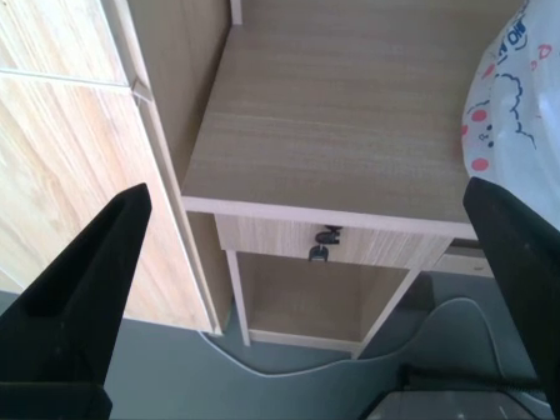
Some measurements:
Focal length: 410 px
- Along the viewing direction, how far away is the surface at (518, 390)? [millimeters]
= 1040
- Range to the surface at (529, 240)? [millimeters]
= 103
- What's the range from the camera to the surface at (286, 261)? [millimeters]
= 1072
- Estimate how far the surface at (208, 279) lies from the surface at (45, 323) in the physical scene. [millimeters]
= 725
